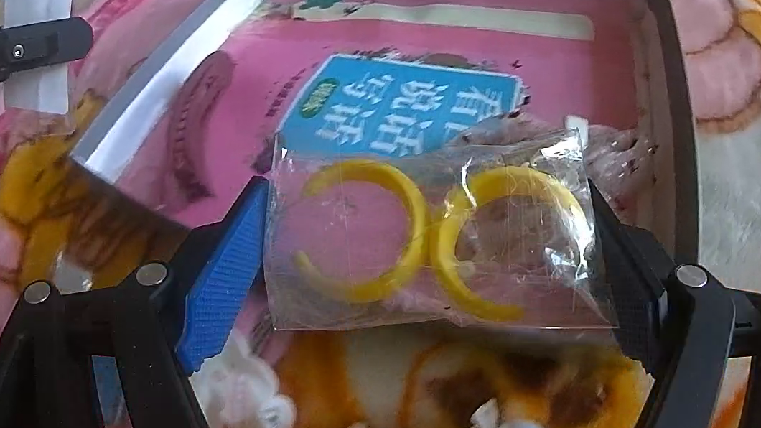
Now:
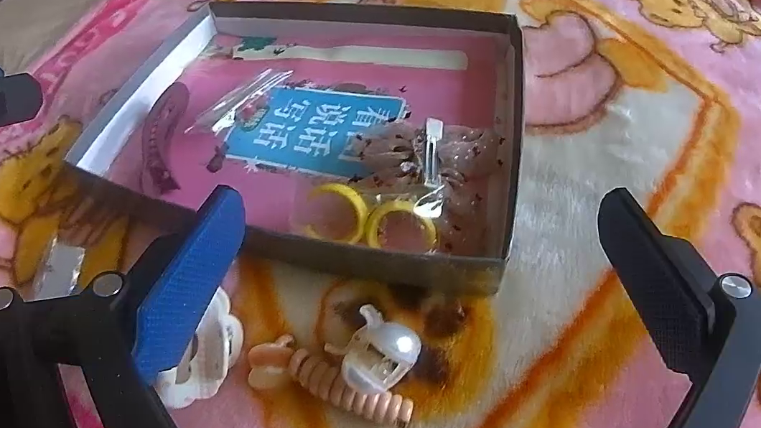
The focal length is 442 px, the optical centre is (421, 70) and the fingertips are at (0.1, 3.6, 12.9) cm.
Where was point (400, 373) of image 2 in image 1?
out of view
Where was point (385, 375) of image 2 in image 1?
out of view
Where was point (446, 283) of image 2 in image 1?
[582, 352]
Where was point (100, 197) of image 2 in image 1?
[116, 201]
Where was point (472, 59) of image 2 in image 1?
[599, 26]
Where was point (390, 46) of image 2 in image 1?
[494, 6]
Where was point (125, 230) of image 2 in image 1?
[146, 247]
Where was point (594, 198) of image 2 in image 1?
[760, 225]
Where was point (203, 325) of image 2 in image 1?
[238, 417]
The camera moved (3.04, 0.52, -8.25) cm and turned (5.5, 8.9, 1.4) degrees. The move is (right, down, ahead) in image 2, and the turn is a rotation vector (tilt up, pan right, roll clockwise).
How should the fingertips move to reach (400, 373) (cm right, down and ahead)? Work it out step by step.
In image 1: out of view, so can't triangulate
Depth by eye ≈ 15.4 cm
Right of the camera ≈ -0.9 cm
Down from the camera ≈ 12.7 cm
From the fingertips = (right, down, depth) − fingertips = (-0.9, 12.7, 15.4) − (0.1, 3.6, 12.9) = (-1.0, 9.1, 2.5) cm
Between the fingers? no
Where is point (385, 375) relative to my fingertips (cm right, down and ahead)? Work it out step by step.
In image 1: out of view, so can't triangulate
Depth by eye ≈ 15.2 cm
Right of the camera ≈ -1.5 cm
Down from the camera ≈ 12.7 cm
From the fingertips = (right, down, depth) − fingertips = (-1.5, 12.7, 15.2) − (0.1, 3.6, 12.9) = (-1.6, 9.1, 2.3) cm
Between the fingers? no
